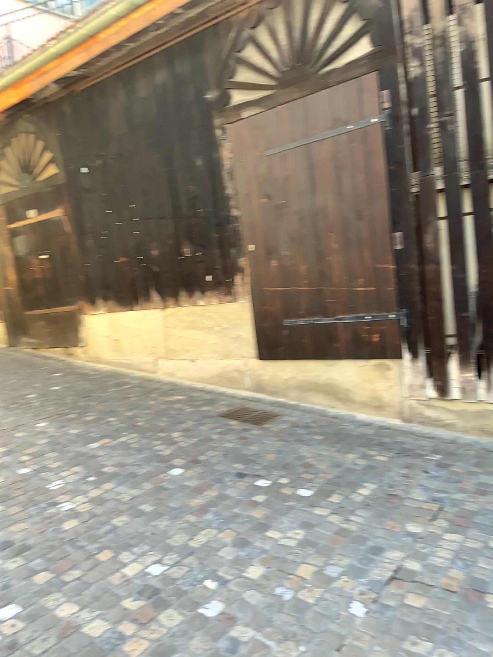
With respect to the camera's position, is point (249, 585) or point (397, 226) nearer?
point (249, 585)

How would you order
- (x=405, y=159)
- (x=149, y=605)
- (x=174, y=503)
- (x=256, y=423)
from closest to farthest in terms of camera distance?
(x=149, y=605) < (x=174, y=503) < (x=405, y=159) < (x=256, y=423)

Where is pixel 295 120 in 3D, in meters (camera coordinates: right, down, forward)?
(0.42, -1.83, 4.86)

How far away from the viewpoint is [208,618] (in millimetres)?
2318

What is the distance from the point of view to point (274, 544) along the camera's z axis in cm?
288

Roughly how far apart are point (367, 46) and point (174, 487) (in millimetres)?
3684

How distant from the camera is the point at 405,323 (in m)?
4.50

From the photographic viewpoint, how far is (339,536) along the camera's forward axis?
294cm

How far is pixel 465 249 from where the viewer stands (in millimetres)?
4148

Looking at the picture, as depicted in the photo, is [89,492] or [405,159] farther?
[405,159]

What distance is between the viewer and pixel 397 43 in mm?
4211

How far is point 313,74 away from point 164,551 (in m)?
3.95

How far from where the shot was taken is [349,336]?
484 centimetres

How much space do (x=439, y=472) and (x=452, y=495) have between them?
1.10 feet

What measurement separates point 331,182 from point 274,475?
2527 millimetres

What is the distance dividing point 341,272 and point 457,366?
1.25 meters

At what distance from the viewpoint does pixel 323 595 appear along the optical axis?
96.7 inches

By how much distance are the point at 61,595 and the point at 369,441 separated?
2.55 m

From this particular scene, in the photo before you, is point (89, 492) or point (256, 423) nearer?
point (89, 492)

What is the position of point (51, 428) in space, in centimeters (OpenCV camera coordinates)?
(-168, 88, 469)

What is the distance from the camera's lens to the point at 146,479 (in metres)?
3.67

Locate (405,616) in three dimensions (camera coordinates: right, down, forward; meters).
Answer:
(0.67, 1.22, 2.31)

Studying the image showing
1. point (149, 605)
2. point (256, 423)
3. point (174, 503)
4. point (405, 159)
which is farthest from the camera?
point (256, 423)
